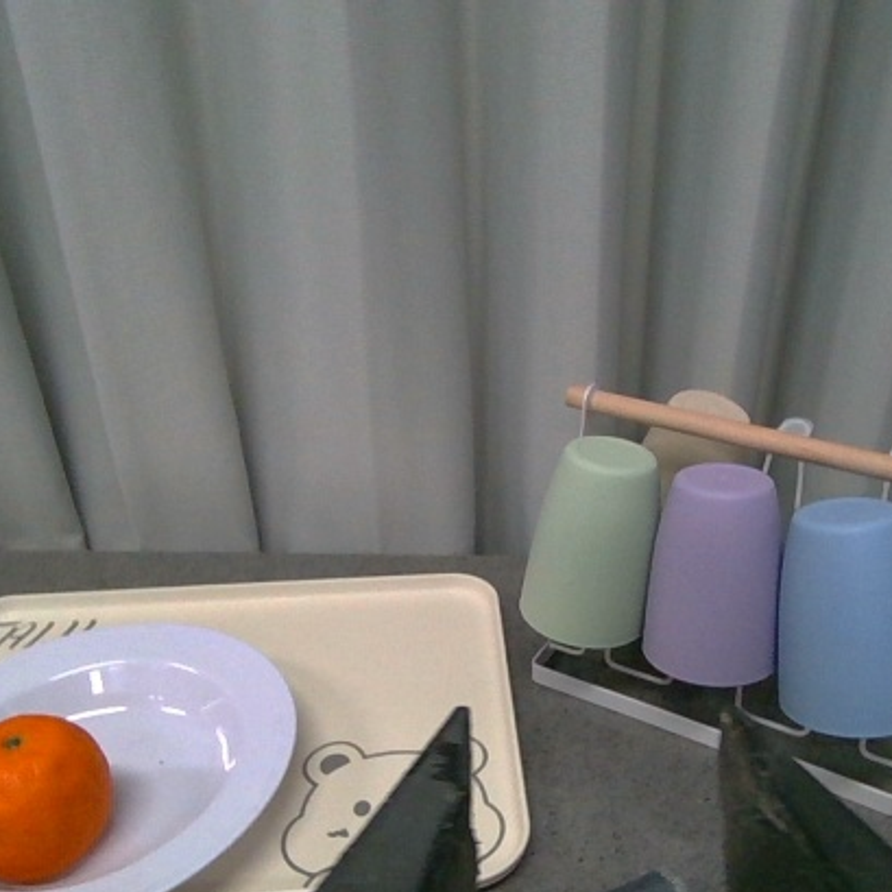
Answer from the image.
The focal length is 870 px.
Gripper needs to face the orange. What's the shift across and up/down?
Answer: 0.228 m left and 0.228 m down.
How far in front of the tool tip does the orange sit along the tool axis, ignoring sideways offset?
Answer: 0.209 m.
